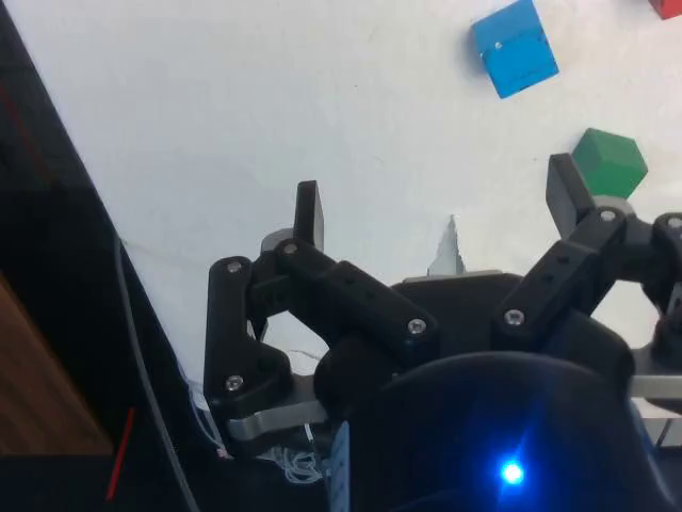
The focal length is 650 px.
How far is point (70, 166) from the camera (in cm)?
166.6
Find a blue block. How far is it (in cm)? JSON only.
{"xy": [513, 43], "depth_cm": 50.0}
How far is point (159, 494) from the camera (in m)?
1.160
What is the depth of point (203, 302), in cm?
80.6
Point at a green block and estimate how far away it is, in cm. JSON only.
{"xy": [610, 160], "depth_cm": 57.4}
